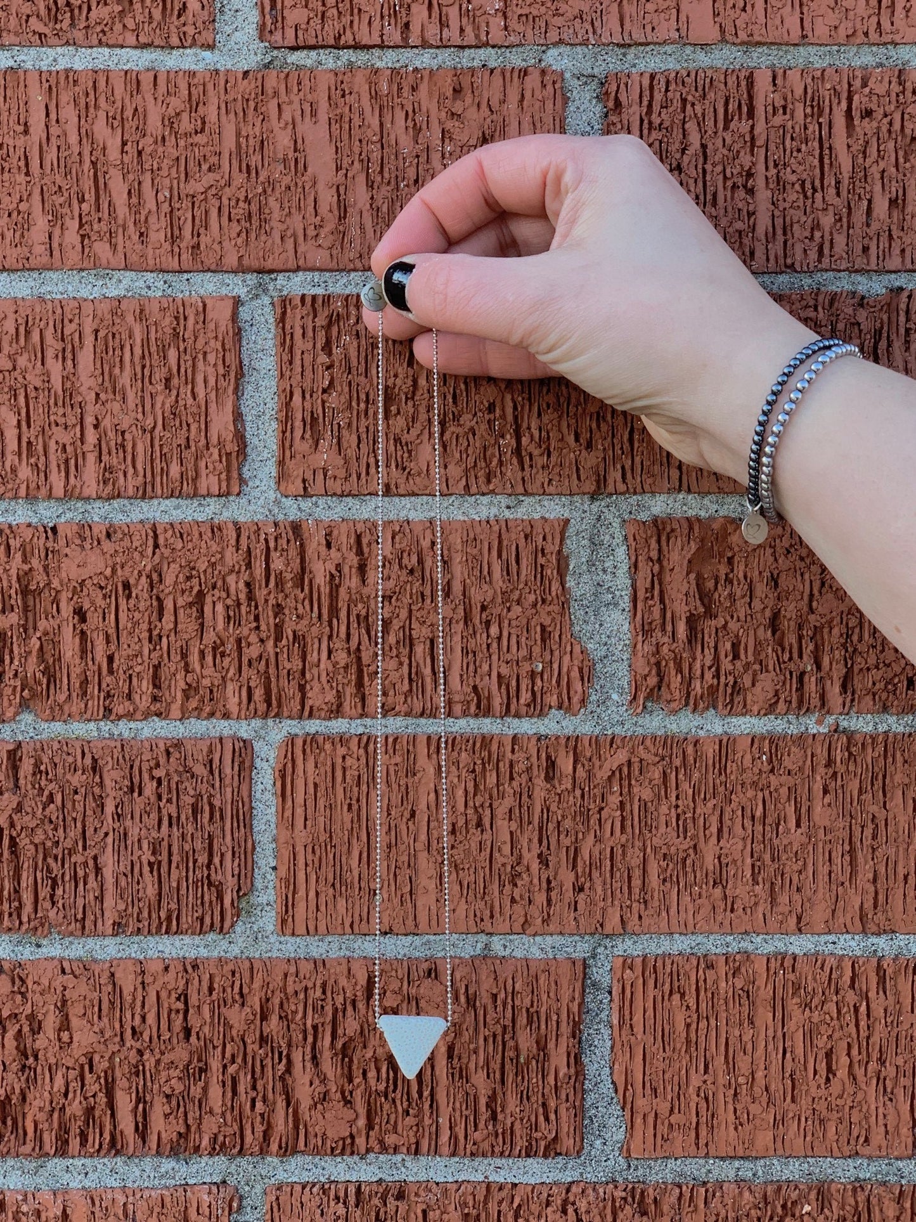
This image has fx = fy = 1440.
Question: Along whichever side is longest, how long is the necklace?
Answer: 23.7 cm.

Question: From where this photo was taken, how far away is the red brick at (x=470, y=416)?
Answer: 44.9 cm.

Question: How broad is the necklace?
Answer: 1.8 cm.

